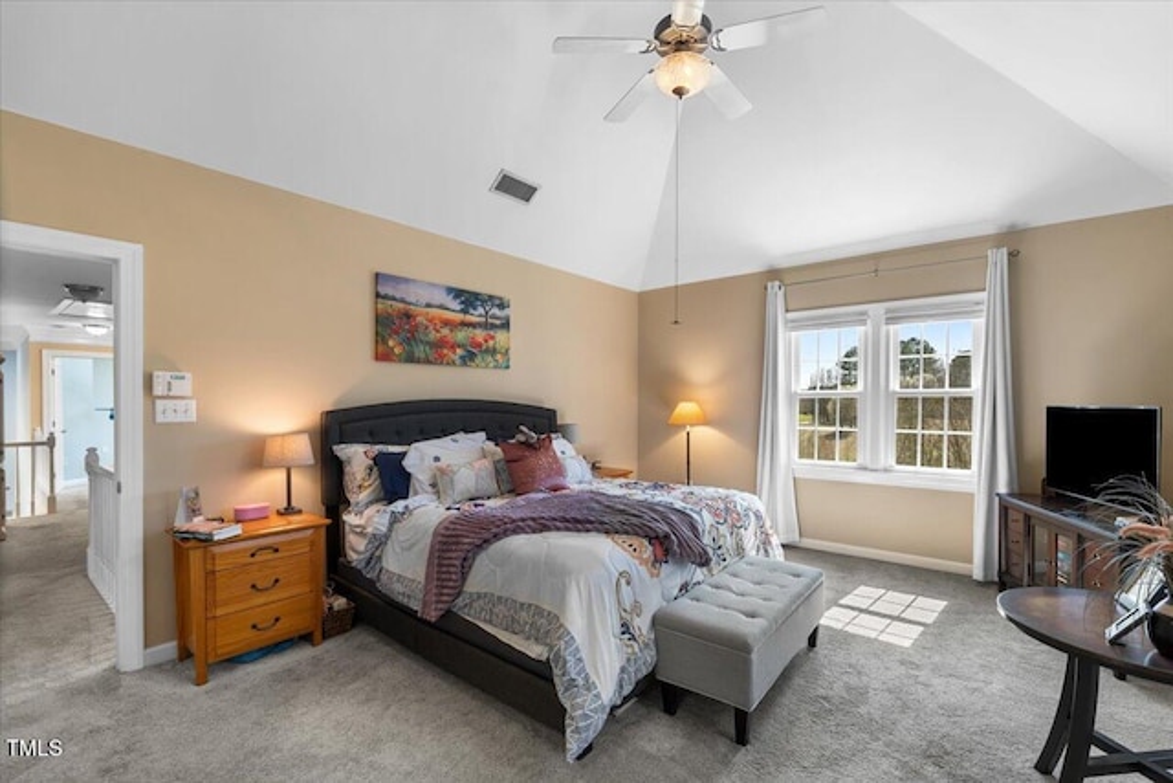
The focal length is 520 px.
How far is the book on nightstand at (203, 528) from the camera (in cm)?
259.6
